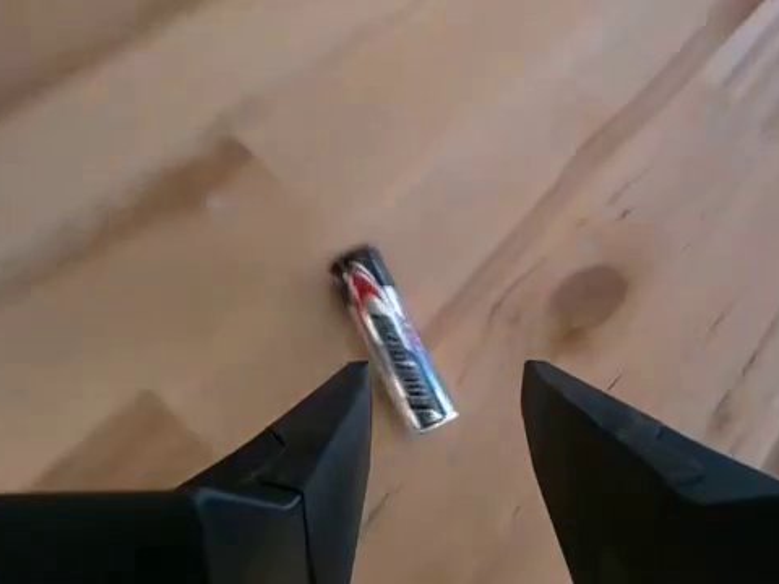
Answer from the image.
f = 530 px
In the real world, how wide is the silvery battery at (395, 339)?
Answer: 1.3cm
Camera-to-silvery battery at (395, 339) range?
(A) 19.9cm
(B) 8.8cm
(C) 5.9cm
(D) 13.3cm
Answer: D
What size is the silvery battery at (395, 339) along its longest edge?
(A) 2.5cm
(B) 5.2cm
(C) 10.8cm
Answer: B
